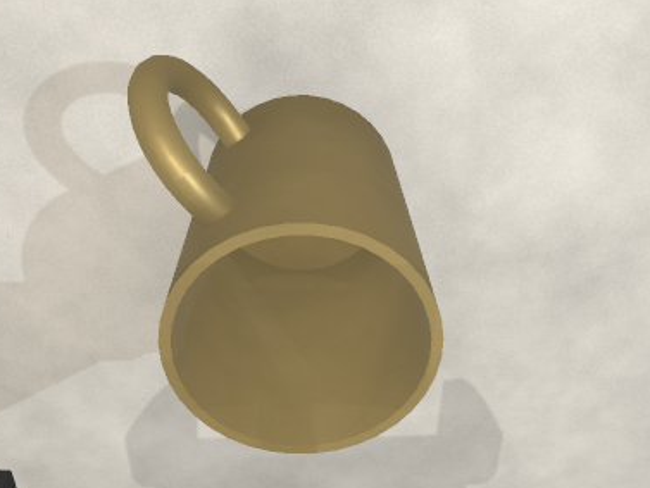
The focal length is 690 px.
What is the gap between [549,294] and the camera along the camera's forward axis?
0.929 ft

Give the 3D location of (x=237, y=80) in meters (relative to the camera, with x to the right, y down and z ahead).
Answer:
(-0.030, -0.056, 0.239)

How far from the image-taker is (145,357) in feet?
0.960

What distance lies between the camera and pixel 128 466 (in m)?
0.322

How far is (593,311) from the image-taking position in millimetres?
288

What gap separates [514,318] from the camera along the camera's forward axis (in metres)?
0.288

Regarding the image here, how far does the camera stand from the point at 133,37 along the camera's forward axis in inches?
9.11

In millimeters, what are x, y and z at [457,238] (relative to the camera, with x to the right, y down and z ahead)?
(52, -2, 270)

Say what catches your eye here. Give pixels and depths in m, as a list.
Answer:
- mug (297, 300): 0.250 m

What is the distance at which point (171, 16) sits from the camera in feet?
0.751

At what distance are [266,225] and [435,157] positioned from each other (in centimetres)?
11.6

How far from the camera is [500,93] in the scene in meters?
0.244
